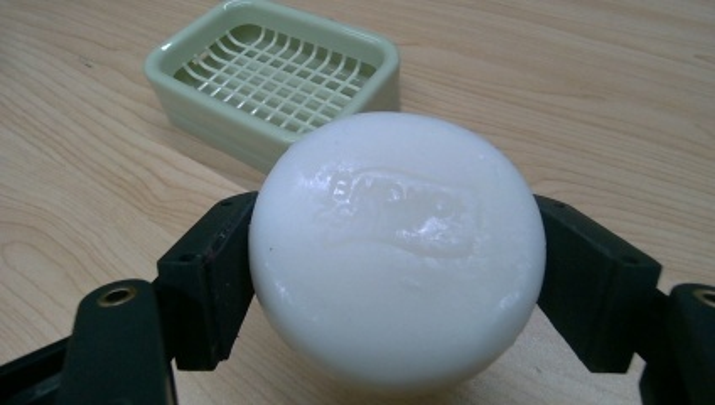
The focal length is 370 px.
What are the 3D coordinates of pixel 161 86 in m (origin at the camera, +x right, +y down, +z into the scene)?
(-0.098, -0.058, 0.182)

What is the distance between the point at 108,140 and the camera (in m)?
0.205

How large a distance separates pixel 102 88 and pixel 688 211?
327 millimetres

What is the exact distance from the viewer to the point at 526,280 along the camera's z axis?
0.071 m

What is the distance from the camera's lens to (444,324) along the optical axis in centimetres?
6.6

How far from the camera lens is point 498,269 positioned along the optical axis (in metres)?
0.070

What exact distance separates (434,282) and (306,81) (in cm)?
15.6

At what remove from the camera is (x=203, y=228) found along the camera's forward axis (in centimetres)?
7.7

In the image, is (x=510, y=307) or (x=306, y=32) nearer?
(x=510, y=307)

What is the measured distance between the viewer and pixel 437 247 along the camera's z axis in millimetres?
71

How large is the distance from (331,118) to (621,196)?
13.9 centimetres

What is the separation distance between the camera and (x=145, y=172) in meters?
0.190

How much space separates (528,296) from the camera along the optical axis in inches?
2.76

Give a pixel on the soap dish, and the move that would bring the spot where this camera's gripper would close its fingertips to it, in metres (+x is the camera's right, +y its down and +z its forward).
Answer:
[275, 76], offset (-0.054, -0.077, 0.092)

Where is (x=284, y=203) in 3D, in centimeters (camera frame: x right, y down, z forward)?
(-1.5, 0.0, 7.7)

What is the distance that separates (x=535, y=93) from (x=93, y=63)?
0.286 metres

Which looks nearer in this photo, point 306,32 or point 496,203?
point 496,203

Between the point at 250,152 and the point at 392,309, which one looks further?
the point at 250,152
